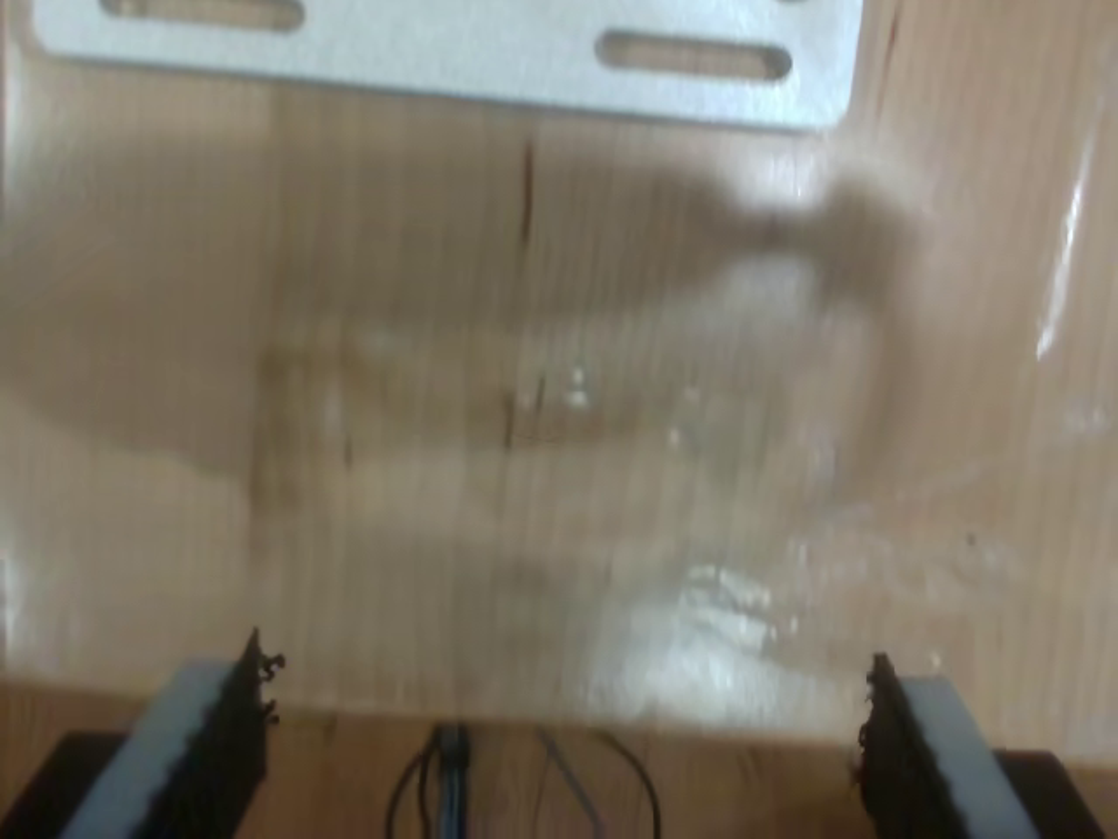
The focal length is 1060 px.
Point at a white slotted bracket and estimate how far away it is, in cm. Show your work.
Position in the image: (439, 42)
Endpoints: (151, 66), (853, 66)
Span in the image = 853 - 151 = 702 px
Physical span ≈ 10.3 cm
Distance from the camera = focal length * physical span / span in the image = 1060 * 10.3 / 702 = 15.6 cm
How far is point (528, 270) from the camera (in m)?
0.172
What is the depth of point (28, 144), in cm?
16.2
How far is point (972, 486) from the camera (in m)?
0.183
